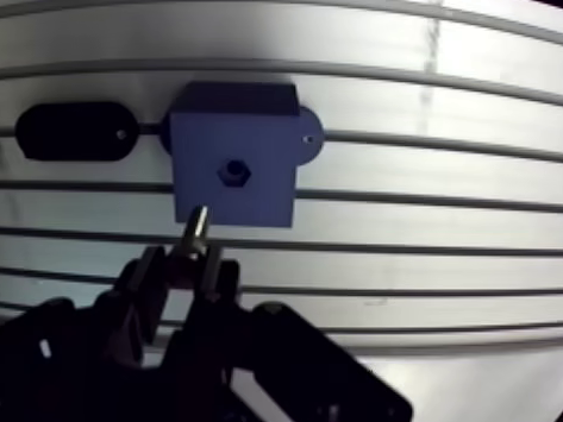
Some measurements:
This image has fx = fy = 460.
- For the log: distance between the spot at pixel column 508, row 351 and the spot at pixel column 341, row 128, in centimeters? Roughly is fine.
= 33
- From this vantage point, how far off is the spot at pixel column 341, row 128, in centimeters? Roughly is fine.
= 33
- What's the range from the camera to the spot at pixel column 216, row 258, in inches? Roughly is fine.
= 6
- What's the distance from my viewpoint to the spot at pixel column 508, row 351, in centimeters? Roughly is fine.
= 45
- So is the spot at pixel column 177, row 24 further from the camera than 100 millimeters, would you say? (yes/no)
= yes
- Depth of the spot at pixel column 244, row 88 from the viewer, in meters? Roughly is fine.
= 0.30
